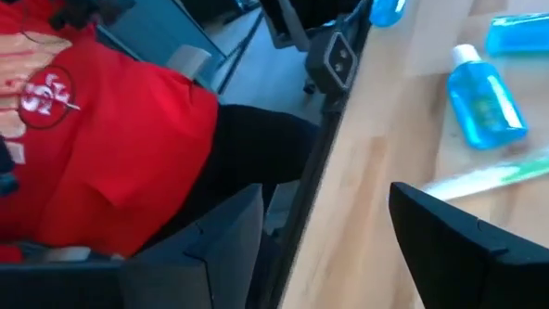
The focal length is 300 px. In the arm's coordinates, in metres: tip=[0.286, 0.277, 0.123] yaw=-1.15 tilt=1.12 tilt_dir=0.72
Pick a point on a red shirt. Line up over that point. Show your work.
Red shirt: at (103, 133)
Going straight down, the gripper lands at: (421, 275)
Offset right in the picture ≈ -0.343 m
Offset up in the picture ≈ 0.202 m
Picture right, in the arm's axes = (cos(yaw), sin(yaw)) = (cos(-1.15), sin(-1.15)) = (0.408, -0.913)
Picture up, in the arm's axes = (-sin(yaw), cos(yaw)) = (0.913, 0.408)
Move = offset right · picture right + offset up · picture up = -0.343 · (0.408, -0.913) + 0.202 · (0.913, 0.408) = (0.044, 0.396) m
Goal = tip + move = (0.286, 0.277) + (0.044, 0.396) = (0.330, 0.673) m
Length of the move = √(0.044² + 0.396²) = 0.398 m
Lined up before moving (within 0.02 m)? 0.398 ≥ 0.02, so no
